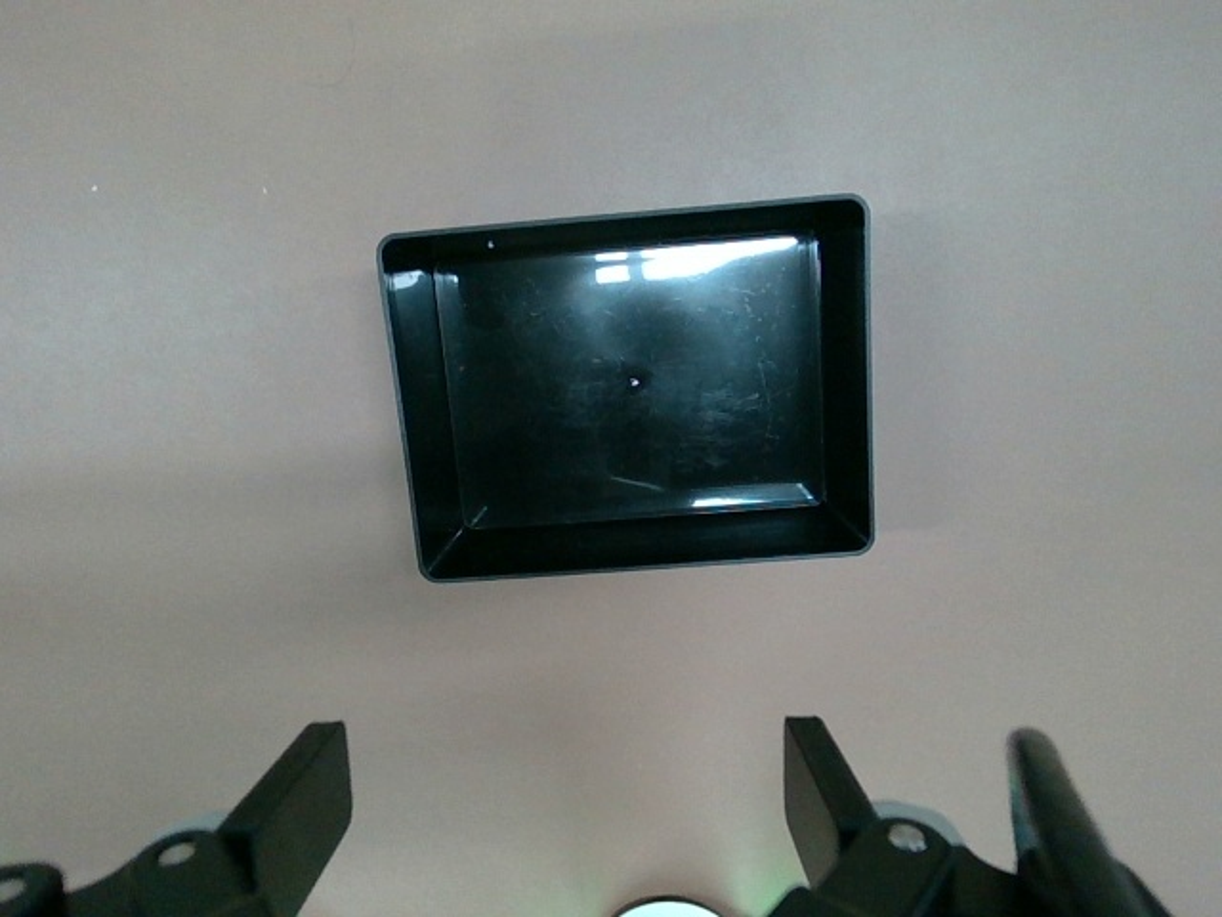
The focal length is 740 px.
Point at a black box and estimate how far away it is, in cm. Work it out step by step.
Position in the image: (413, 402)
Edge pixels: (400, 407), (868, 373)
Size in the image = sqrt((868 - 400)^2 + (407 - 373)^2) = 469 px
Actual size: about 33.0 cm
Depth = focal length * actual size / size in the image = 740 * 33.0 / 469 = 52.1 cm
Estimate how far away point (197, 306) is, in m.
0.60
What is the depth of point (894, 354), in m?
0.59
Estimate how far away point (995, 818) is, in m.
0.66
